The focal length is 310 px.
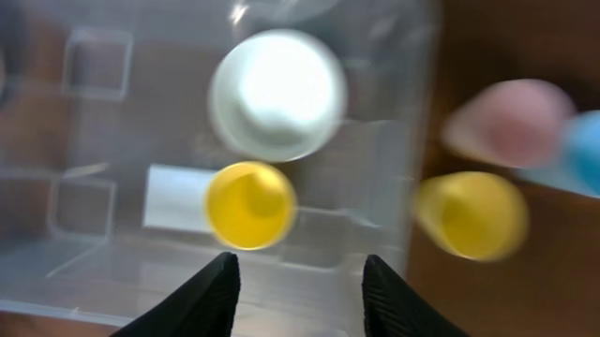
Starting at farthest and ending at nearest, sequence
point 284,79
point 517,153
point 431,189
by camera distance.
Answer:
point 284,79 > point 431,189 > point 517,153

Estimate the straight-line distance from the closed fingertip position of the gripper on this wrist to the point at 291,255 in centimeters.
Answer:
26.9

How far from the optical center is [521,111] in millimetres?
268

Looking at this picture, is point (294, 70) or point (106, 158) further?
point (106, 158)

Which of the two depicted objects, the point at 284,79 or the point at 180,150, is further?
the point at 180,150

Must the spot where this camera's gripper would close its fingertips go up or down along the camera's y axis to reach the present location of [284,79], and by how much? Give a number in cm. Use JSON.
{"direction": "up", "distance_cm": 12.8}

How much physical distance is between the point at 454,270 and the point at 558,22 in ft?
0.995

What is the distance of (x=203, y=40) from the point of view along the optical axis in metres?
0.351

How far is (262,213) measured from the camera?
0.928 feet

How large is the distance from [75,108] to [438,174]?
0.433 m

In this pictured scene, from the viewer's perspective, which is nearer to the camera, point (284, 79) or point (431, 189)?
point (431, 189)

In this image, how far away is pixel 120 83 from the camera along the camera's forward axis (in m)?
0.356

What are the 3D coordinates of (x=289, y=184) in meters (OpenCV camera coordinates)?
(-0.009, 0.020, 0.353)

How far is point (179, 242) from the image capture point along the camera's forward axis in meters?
0.359

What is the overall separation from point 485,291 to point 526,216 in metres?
0.098

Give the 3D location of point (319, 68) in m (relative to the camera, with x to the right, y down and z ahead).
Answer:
(0.021, -0.094, 0.290)

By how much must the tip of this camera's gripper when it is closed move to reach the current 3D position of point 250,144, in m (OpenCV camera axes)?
(-0.046, -0.057, 0.210)

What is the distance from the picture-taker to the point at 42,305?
14.48 inches

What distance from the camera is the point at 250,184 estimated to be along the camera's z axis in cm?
28.7

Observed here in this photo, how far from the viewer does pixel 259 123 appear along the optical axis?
0.338 meters

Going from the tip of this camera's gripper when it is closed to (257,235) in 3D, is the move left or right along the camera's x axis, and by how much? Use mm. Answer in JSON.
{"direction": "left", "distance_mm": 36}

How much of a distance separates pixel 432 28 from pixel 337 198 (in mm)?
223

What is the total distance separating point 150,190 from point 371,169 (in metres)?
0.259

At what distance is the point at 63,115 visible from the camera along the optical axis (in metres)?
0.360

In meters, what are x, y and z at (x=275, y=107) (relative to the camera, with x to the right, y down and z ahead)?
(-0.025, -0.067, 0.338)

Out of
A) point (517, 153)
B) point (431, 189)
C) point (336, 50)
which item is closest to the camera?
point (517, 153)

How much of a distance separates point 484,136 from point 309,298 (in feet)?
0.825
